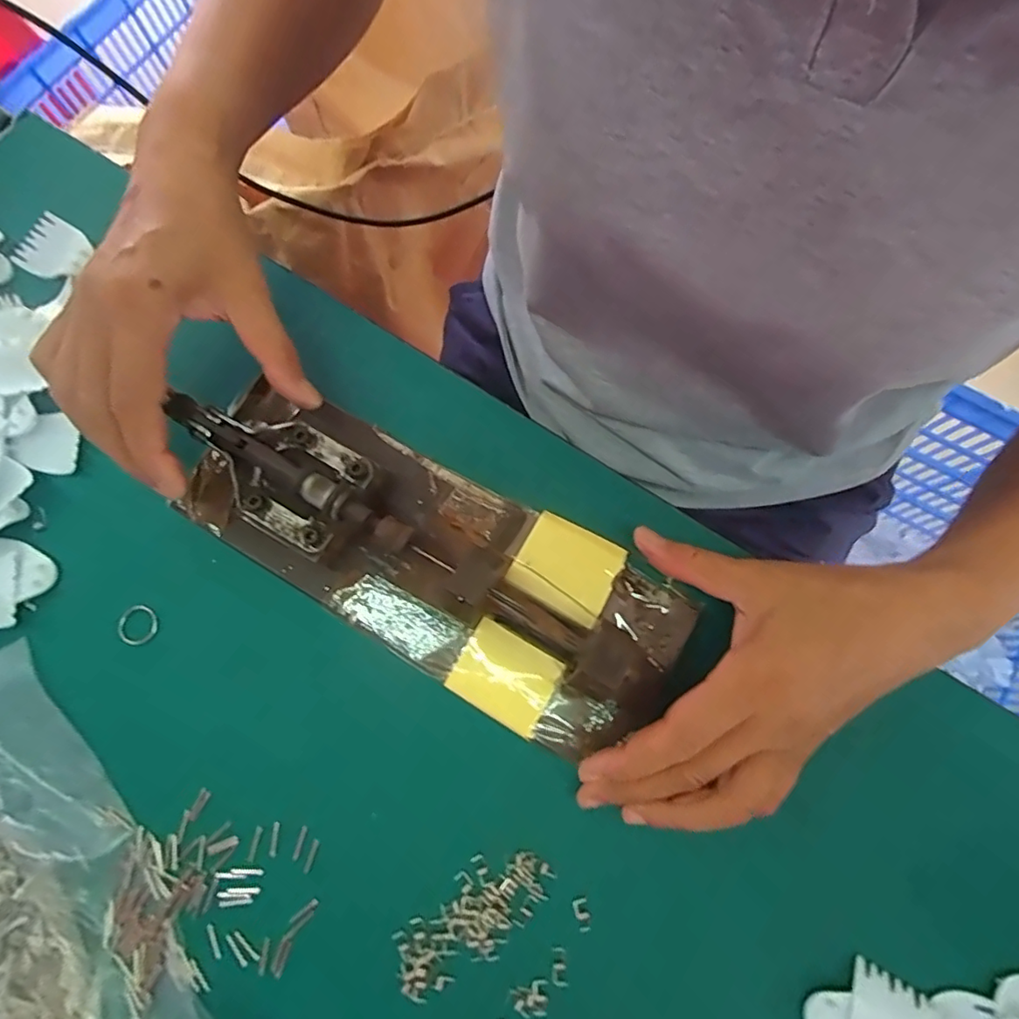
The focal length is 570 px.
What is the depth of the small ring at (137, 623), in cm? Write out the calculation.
Opposite edges: (116, 625), (160, 625)
Actual size ≈ 2.4 cm
Apparent size = 160 - 116 = 44 px
Depth = focal length × actual size / apparent size = 570 × 2.4 / 44 = 31.1 cm
